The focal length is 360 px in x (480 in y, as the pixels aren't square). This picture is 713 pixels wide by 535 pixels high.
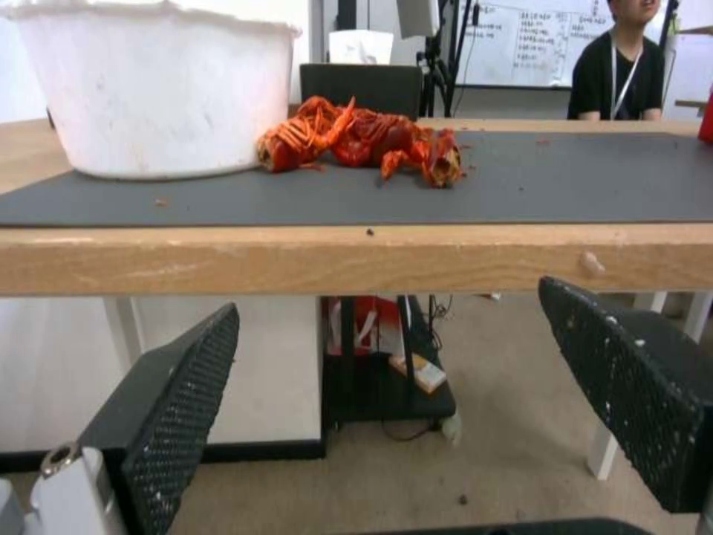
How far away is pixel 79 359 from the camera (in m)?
1.006

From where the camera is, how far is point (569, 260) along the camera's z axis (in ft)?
0.634

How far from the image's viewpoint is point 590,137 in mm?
513

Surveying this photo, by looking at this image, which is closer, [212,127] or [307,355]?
[212,127]

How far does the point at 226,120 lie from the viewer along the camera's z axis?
11.09 inches

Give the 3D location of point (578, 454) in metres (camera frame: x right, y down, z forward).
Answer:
(0.704, 0.420, 1.116)

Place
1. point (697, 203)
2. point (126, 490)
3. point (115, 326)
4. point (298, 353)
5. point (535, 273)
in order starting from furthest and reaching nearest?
point (298, 353)
point (115, 326)
point (697, 203)
point (535, 273)
point (126, 490)

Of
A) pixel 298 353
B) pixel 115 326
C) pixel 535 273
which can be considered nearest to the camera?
pixel 535 273

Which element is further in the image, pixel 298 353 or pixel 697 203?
pixel 298 353

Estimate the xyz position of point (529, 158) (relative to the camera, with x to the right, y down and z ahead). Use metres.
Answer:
(0.182, -0.090, 0.369)

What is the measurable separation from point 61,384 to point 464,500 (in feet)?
3.837

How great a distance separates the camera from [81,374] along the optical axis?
40.11 inches

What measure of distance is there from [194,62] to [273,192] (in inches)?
3.46

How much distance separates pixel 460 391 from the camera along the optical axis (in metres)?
1.341

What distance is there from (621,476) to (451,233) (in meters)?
1.220

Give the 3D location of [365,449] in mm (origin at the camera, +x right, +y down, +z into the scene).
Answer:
(37, 412, 1139)

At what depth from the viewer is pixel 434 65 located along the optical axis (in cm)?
197.1

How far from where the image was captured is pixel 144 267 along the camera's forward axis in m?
0.197

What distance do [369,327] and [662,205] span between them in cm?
97.3

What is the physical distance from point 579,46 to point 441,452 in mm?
2438

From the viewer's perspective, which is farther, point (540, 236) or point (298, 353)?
point (298, 353)

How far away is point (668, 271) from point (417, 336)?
1292 millimetres

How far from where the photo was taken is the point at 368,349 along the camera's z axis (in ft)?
4.078
